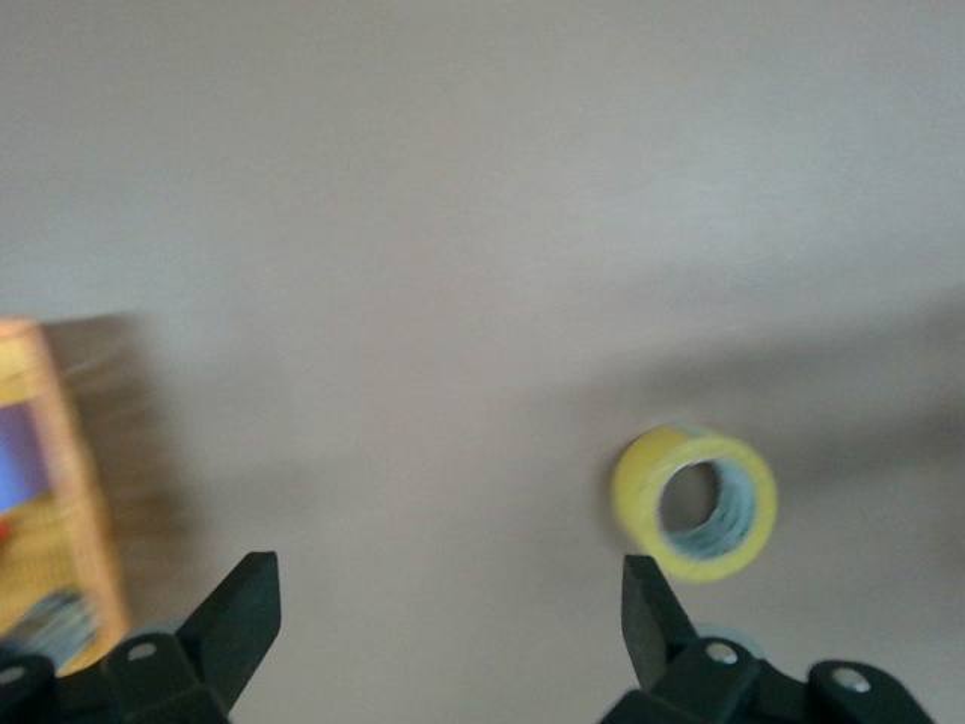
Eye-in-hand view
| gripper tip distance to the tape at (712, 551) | 33 centimetres |
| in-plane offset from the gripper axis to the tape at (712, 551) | right by 18 centimetres, down by 10 centimetres |
